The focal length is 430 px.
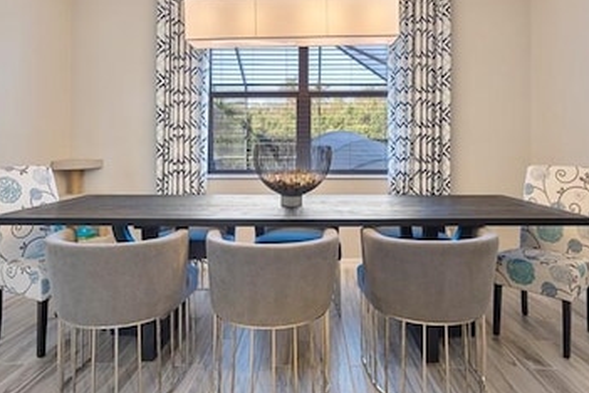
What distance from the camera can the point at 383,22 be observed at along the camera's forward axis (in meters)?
2.40

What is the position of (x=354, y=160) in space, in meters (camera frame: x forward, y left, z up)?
(4.19, -0.59, 0.38)

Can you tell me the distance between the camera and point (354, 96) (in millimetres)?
4120

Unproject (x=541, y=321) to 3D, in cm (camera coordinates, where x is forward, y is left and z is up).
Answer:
(290, -159, -78)

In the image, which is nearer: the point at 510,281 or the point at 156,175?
the point at 510,281

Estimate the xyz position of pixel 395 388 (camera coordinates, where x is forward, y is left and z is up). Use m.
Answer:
(2.19, -0.48, -0.88)

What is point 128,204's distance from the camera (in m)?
2.56

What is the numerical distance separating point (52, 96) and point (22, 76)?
1.41 ft

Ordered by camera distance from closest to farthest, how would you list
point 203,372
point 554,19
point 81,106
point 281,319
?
1. point 281,319
2. point 203,372
3. point 554,19
4. point 81,106

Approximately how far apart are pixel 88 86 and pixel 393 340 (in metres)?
3.45

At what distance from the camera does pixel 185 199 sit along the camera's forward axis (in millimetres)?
2737

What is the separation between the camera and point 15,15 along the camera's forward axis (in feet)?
10.5

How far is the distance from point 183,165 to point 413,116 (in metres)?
2.14

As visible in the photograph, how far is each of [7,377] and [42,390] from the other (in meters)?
0.27

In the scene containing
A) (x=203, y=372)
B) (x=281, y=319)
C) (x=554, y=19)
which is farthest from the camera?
(x=554, y=19)

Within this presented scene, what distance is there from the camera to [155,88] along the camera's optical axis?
13.2ft

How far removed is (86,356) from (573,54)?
12.7ft

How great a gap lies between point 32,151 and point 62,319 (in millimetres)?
2152

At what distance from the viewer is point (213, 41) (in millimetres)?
2579

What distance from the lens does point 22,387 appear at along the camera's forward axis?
2.23m

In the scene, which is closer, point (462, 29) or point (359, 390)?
point (359, 390)

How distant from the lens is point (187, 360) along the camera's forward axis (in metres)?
2.47

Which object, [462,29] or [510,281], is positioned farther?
[462,29]
